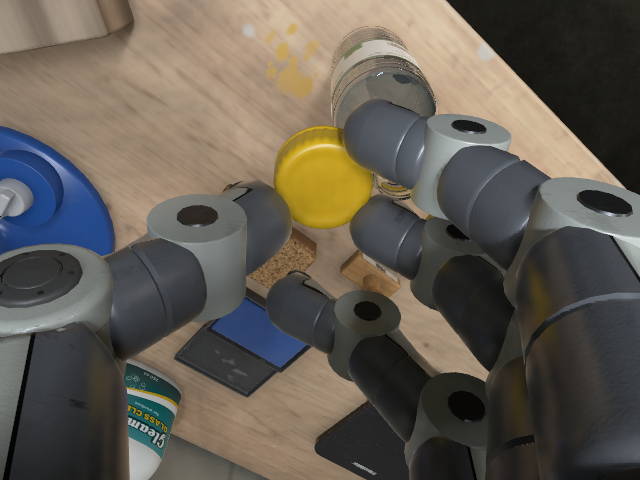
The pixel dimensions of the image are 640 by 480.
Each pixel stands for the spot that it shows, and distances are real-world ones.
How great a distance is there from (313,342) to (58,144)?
395mm

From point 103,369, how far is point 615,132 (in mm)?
1550

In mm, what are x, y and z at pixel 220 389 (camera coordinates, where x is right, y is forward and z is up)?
(-129, 629, -193)

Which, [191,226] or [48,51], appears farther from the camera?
[48,51]

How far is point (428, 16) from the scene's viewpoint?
1.260 ft

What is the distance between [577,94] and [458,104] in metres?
1.06

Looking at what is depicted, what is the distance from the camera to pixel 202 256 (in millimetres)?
120

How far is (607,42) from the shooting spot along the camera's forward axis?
1216mm

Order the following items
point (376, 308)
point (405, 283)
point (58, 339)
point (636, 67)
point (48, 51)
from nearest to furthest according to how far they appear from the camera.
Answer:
1. point (58, 339)
2. point (376, 308)
3. point (48, 51)
4. point (405, 283)
5. point (636, 67)

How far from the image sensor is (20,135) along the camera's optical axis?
17.13 inches

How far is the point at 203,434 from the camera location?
0.68 m

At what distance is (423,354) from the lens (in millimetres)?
588

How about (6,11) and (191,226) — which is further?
(6,11)

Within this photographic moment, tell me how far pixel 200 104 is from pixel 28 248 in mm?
343

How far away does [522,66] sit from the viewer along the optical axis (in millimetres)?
1250

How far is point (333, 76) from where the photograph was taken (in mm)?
336

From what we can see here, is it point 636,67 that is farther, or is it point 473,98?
point 636,67

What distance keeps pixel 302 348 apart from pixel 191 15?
1.194 feet

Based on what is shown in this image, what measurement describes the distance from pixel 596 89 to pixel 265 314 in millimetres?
1182

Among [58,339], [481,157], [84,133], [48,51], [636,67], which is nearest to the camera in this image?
[58,339]

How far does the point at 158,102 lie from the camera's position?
425 mm

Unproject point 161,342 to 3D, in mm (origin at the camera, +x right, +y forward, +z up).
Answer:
(-190, 585, -123)

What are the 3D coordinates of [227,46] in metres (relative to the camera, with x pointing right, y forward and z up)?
(-0.076, 0.399, 0.159)
